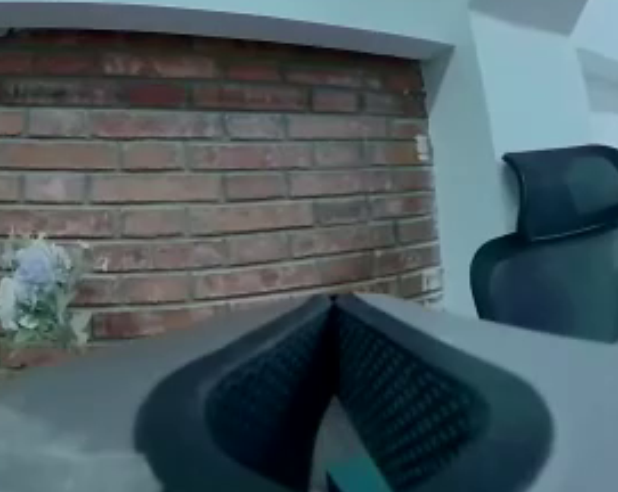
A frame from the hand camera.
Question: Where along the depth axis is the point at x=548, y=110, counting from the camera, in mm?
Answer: ~622 mm

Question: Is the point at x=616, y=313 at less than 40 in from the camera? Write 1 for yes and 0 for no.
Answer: 1

